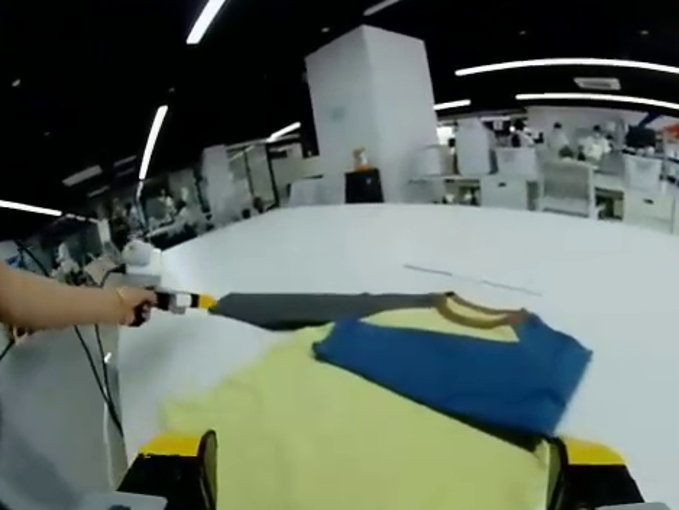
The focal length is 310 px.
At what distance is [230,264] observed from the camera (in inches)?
36.03

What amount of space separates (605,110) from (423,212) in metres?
6.378

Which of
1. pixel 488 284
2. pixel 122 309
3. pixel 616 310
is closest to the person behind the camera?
pixel 616 310

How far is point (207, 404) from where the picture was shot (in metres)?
0.308

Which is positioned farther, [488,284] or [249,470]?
[488,284]

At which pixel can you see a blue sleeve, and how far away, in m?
(461, 358), 0.294 m

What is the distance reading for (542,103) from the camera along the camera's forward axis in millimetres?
5001

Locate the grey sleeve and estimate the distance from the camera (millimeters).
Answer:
(303, 309), 490 millimeters

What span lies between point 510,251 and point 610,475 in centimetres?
61.5

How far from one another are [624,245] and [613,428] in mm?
587

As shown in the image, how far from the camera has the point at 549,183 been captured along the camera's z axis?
1.819m

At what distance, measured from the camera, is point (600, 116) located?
408.2 centimetres

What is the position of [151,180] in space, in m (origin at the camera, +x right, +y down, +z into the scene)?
(-3.427, -1.449, 4.722)

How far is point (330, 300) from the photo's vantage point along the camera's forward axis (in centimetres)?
50.7

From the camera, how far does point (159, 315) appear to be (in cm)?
63.2

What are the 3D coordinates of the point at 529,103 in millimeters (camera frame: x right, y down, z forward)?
(3960, -3518, 5222)

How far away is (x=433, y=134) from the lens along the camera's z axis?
333.8cm

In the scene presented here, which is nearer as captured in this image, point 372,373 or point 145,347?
point 372,373

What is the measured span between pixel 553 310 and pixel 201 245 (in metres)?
1.477
